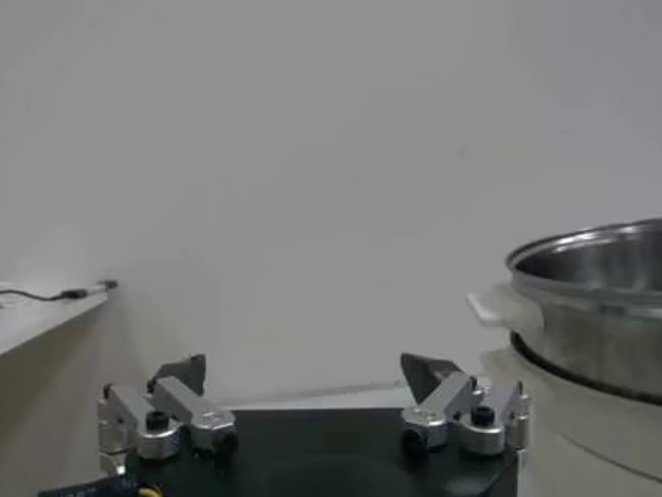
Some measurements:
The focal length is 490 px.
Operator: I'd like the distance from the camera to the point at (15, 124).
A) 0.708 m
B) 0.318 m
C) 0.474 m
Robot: A)
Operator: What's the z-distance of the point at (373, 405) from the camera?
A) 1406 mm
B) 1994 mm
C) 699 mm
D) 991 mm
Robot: C)
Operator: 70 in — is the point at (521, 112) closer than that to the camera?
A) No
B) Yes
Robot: B)
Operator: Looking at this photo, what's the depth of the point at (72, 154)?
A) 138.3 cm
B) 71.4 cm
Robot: B)
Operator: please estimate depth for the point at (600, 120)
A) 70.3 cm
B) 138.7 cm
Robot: A)
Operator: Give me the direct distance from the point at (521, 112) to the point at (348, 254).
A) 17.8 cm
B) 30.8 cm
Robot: B)
